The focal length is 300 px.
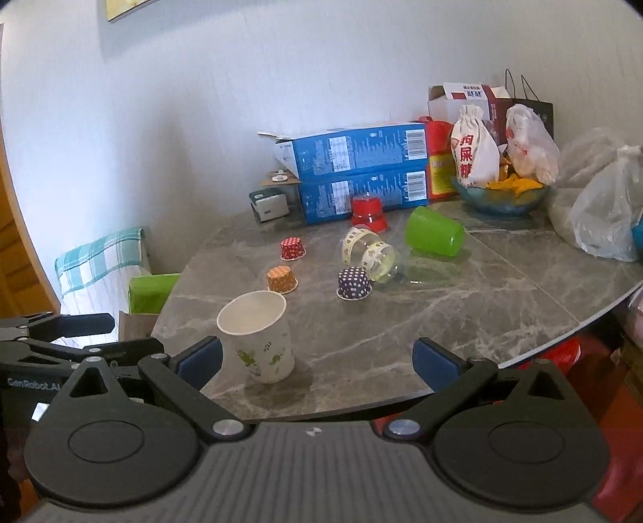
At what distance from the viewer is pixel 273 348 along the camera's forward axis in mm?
278

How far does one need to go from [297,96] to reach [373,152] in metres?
0.354

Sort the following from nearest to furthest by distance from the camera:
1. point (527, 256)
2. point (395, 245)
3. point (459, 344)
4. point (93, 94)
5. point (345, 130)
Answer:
point (459, 344)
point (527, 256)
point (395, 245)
point (345, 130)
point (93, 94)

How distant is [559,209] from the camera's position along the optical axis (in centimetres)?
43.4

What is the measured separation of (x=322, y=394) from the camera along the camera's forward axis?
27.8 centimetres

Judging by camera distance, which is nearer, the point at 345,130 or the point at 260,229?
the point at 345,130

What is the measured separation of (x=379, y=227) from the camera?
60.1cm

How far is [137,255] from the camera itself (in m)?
0.850

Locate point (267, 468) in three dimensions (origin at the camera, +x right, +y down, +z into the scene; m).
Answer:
(-0.009, 0.035, 0.044)

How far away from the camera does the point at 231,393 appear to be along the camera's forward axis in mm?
297

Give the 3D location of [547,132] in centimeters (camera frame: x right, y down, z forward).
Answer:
(46.6, -27.8, 43.3)

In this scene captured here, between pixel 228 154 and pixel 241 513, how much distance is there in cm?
95.2

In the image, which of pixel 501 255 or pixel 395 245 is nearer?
pixel 501 255

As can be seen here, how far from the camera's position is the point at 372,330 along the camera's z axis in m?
0.350

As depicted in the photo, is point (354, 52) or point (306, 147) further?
point (354, 52)

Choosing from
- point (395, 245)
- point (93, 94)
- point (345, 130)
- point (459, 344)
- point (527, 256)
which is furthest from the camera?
point (93, 94)

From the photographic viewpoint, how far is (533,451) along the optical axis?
0.127ft

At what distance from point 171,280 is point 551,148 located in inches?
35.83

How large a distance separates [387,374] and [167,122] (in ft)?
3.074

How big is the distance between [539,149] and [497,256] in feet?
0.863

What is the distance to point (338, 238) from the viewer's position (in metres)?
0.612

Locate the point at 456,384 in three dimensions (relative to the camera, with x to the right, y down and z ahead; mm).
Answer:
(38, 32, 73)

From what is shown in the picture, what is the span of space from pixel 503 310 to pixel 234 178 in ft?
2.721
